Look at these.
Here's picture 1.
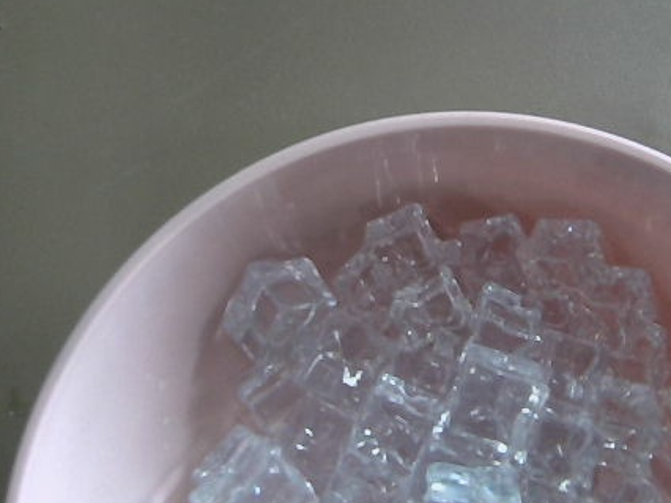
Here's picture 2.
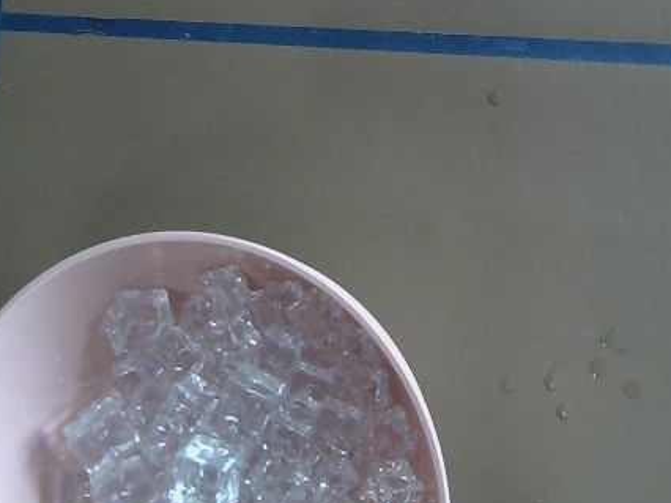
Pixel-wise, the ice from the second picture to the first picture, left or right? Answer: right
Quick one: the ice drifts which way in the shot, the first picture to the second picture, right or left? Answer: left
